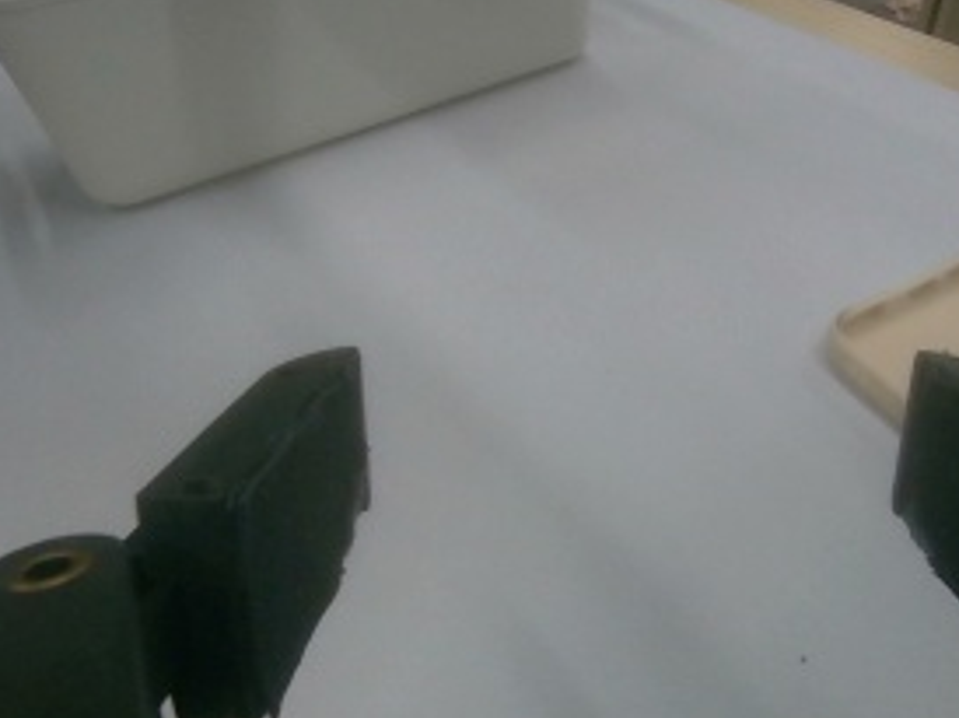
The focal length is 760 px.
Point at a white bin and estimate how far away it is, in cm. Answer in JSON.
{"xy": [201, 54], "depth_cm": 30.7}
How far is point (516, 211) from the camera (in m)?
0.321
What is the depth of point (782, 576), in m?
0.201
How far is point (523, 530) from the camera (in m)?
0.213
